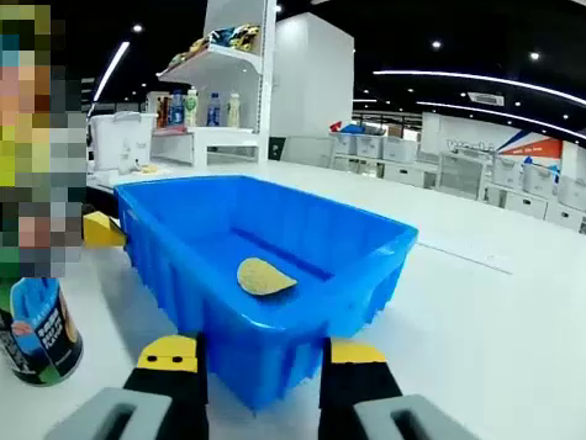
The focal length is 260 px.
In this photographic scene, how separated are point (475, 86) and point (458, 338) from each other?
618.8cm

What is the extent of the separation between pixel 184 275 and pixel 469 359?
20.2cm

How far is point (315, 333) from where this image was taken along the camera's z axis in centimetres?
9.6

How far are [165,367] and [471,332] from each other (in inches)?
8.95

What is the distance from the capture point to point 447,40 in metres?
2.769

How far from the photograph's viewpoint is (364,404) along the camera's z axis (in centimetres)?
5.7

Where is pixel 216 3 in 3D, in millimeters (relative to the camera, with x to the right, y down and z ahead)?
(-477, -1461, 1240)

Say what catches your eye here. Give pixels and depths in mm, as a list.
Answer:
- blue box (332,284): 103 mm

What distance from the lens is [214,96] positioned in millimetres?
1261

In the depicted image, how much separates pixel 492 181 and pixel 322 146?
1562 mm

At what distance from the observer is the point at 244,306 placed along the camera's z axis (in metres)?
0.082

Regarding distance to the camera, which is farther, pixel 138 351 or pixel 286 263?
pixel 286 263

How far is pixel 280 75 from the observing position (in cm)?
278.2

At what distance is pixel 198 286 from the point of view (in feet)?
0.309

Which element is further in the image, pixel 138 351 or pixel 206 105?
pixel 206 105

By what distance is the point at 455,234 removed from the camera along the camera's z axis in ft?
1.343

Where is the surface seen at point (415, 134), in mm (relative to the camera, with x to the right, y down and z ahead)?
(3177, -2135, 5928)

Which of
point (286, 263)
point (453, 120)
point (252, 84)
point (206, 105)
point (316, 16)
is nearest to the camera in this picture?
point (286, 263)
